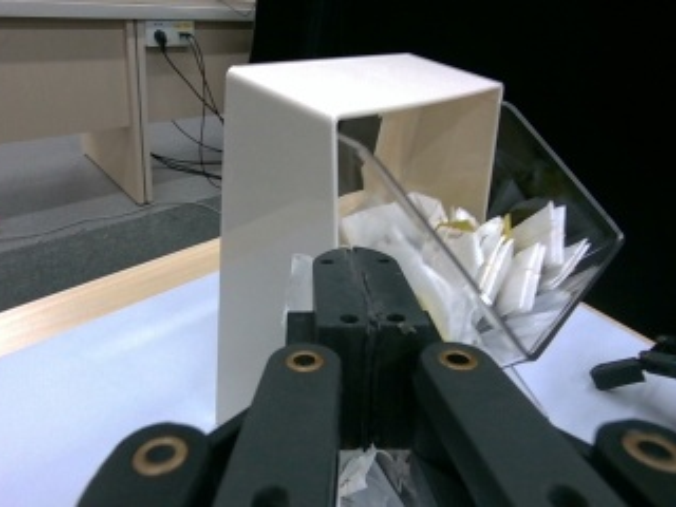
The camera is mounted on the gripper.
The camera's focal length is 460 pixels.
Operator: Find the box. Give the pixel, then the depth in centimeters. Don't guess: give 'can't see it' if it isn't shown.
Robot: [290, 212], 19.4 cm
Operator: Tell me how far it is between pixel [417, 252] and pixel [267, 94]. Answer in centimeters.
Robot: 8.6 cm
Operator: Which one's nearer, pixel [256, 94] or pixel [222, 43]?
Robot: pixel [256, 94]
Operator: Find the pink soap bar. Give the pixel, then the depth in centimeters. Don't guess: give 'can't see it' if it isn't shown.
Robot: can't see it
